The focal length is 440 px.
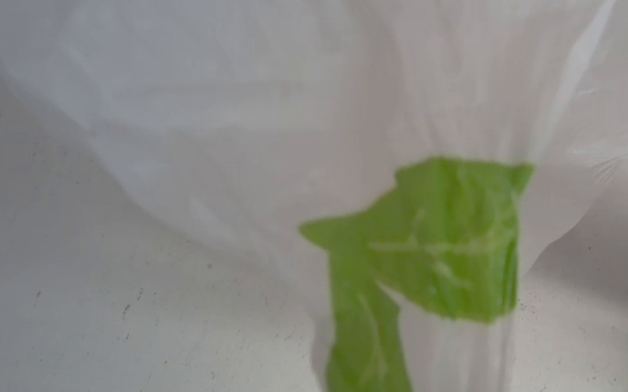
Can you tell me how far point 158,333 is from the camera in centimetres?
26.5

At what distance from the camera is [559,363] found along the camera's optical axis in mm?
294

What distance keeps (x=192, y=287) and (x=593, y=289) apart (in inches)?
11.61

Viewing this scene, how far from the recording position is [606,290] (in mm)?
313

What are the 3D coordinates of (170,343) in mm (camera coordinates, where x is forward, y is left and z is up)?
(264, 74, -77)

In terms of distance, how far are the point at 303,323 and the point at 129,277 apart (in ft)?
0.31

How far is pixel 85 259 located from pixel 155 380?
0.07 meters

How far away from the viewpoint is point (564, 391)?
0.954 feet

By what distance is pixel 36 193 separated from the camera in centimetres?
27.2

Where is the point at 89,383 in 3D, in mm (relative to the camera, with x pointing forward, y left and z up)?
(256, 109, -91)

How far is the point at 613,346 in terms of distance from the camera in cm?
30.4

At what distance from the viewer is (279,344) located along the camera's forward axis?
27.1 centimetres

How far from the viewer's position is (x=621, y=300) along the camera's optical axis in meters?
0.31

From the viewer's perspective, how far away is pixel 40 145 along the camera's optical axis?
276 millimetres

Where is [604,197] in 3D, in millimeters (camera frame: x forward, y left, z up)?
(331, -250, 0)
